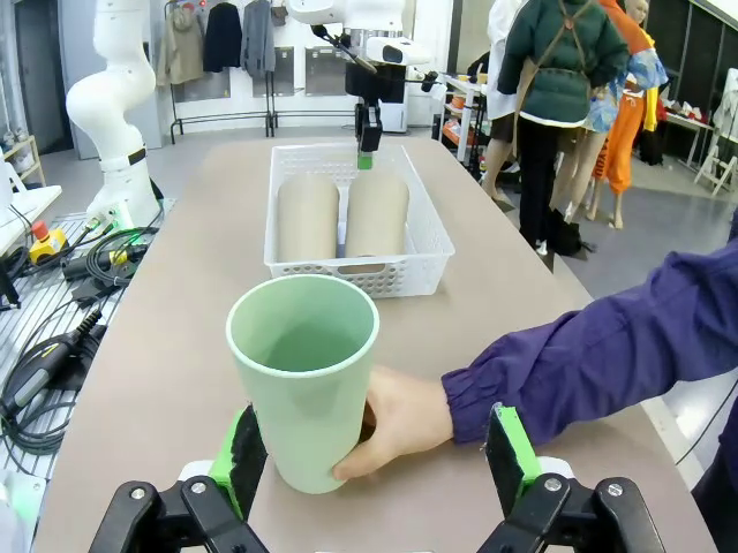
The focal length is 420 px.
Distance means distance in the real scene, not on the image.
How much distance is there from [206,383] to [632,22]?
7.428 ft

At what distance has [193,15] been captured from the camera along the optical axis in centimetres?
282.7

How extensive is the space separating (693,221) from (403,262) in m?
3.662

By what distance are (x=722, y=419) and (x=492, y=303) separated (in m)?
1.643

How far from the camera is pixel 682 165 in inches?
163.90

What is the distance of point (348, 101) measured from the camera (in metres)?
3.625

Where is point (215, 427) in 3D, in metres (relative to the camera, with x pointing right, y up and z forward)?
(-0.141, -0.122, 0.350)

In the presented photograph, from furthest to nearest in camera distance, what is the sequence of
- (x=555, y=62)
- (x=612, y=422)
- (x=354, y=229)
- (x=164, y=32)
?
(x=164, y=32), (x=555, y=62), (x=354, y=229), (x=612, y=422)

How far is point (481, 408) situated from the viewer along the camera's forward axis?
31.0cm

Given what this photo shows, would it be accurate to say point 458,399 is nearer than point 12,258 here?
Yes

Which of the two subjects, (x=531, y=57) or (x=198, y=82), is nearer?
(x=531, y=57)

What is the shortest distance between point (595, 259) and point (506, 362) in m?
2.244

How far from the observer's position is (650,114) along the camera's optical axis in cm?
201.8

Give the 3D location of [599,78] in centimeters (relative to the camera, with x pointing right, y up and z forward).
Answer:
(106.4, 99.7, 157.2)

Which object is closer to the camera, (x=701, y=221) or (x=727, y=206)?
(x=701, y=221)

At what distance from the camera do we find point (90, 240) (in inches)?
30.60

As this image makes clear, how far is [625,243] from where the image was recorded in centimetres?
236.6

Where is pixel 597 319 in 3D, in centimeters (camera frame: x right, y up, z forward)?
(18.3, -2.2, 30.4)

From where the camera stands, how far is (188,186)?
29.89 inches

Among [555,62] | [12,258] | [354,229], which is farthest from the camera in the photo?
[555,62]

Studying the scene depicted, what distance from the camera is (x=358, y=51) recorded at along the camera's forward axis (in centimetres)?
51.5

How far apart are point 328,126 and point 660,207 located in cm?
310.5

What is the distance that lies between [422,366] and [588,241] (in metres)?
2.353
